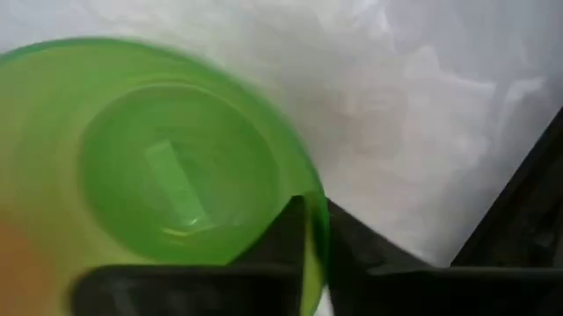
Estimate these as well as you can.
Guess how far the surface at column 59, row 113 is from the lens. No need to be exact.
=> Approximately 12 centimetres
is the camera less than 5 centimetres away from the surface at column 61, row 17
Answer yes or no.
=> No
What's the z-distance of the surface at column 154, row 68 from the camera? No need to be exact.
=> Approximately 11 centimetres
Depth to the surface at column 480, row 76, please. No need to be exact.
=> Approximately 11 centimetres
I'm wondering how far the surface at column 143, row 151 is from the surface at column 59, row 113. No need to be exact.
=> Approximately 4 centimetres
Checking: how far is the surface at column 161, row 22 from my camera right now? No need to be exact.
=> Approximately 10 centimetres
